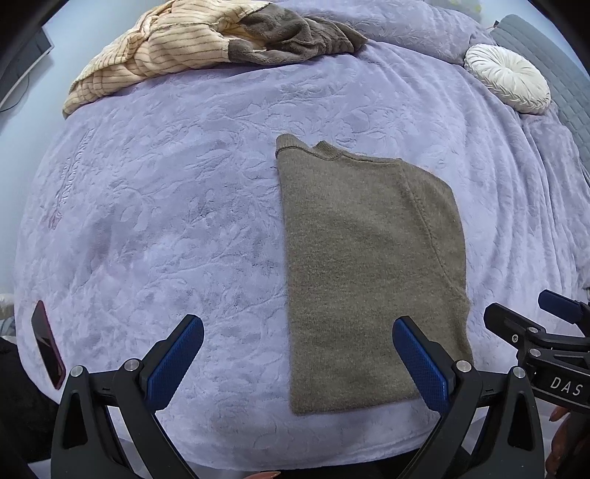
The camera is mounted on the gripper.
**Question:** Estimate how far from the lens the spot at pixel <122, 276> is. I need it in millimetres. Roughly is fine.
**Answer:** About 234 mm.

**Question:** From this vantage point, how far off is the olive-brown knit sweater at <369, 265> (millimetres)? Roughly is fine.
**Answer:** About 207 mm.

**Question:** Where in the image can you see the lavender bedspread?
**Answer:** <166, 206>

